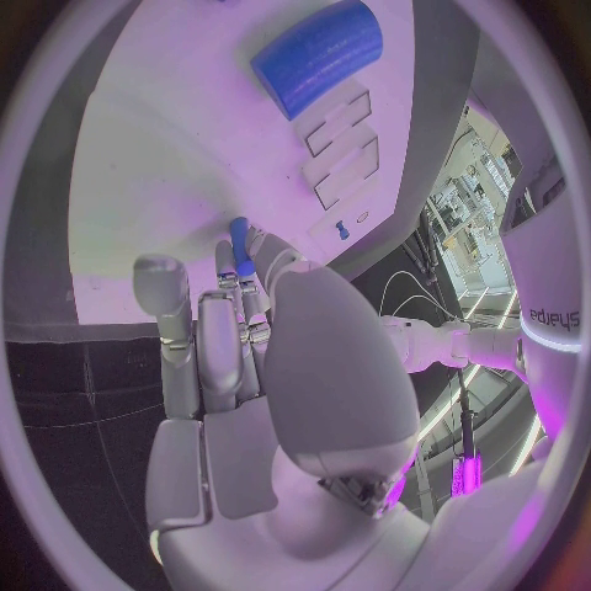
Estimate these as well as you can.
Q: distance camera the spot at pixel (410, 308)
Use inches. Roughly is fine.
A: 25
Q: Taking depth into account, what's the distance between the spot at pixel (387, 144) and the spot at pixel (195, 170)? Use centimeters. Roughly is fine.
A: 19
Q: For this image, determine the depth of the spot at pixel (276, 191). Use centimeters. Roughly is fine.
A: 14
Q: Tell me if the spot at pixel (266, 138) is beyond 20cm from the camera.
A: no
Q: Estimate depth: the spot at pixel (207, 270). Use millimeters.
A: 183
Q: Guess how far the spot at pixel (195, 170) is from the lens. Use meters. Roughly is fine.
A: 0.09
